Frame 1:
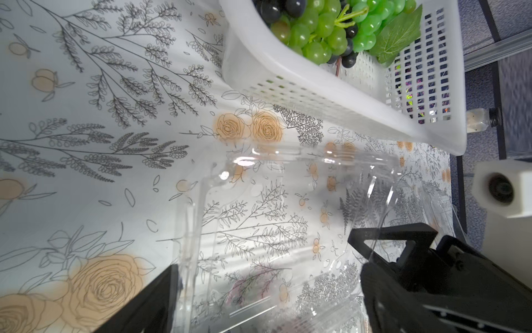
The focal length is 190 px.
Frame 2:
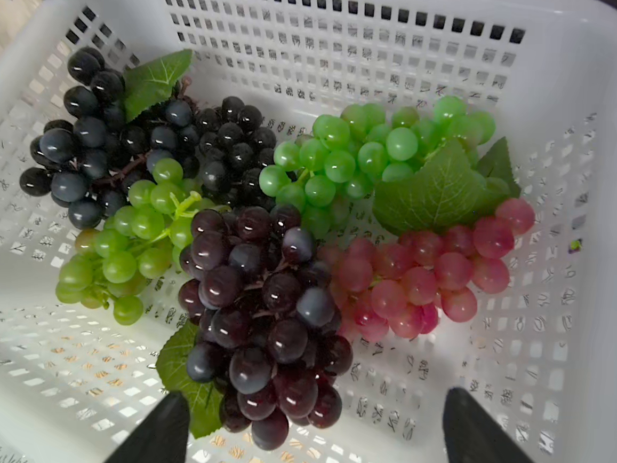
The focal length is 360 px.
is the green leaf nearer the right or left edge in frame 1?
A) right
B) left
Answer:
A) right
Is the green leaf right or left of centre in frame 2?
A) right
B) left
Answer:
B) left
